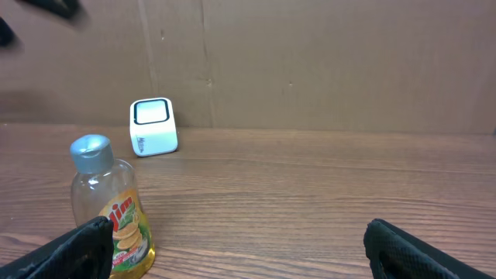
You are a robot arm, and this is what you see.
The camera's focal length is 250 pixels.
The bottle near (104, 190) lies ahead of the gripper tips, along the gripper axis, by 11.4 cm.
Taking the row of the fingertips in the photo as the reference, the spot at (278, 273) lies below it.
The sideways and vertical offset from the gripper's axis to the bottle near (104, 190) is 12.9 cm to the left and 6.6 cm down.
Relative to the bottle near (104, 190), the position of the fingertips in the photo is lower.
